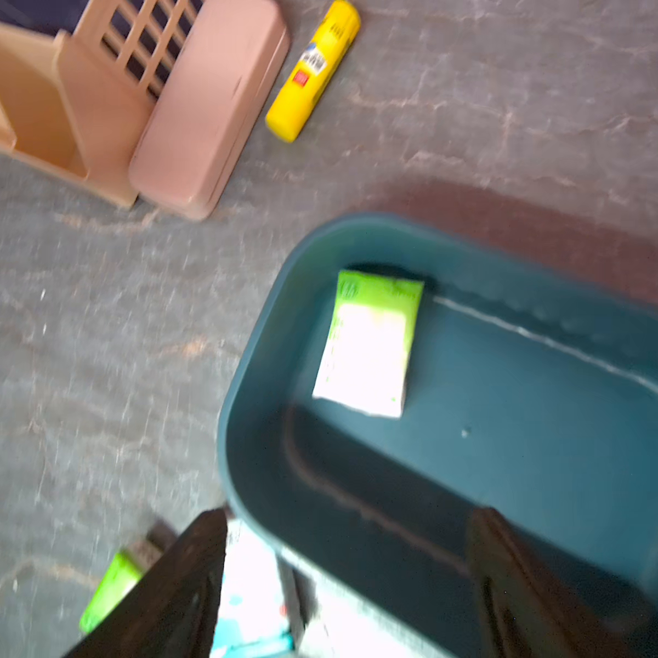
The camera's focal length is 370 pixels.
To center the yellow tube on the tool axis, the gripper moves 17 mm to the left and 128 mm up.
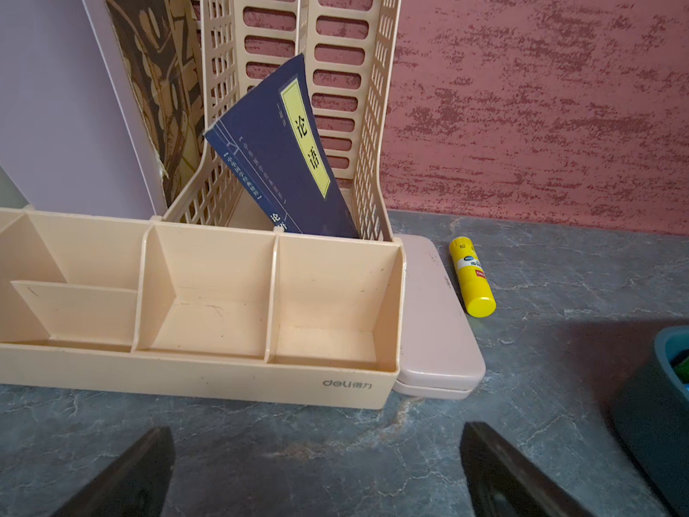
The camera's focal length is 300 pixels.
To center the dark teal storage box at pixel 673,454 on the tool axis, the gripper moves 210 mm to the right and 84 mm down.
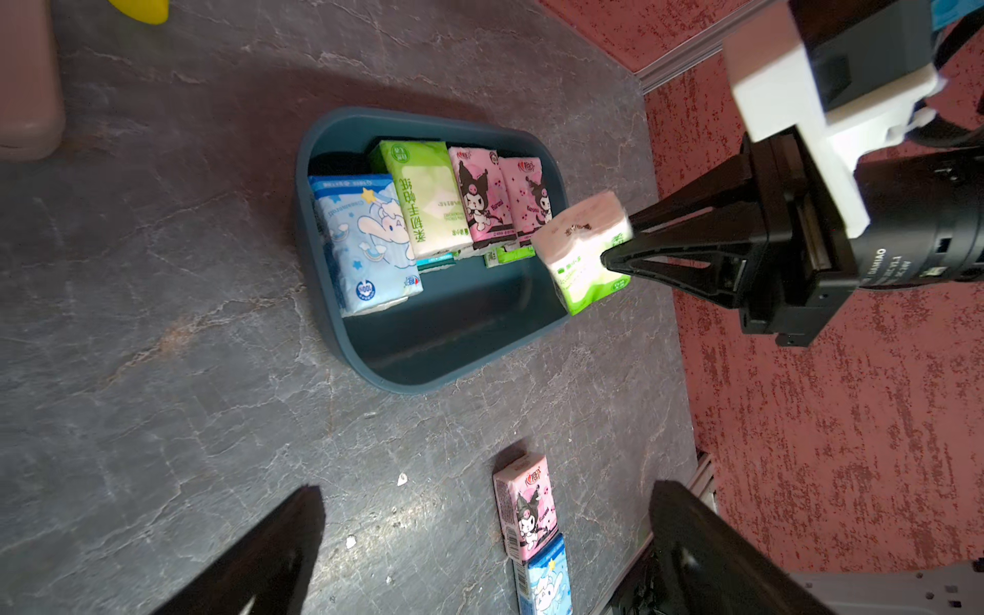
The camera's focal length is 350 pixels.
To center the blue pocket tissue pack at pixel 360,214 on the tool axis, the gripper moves 73 mm to the left and 42 mm up.
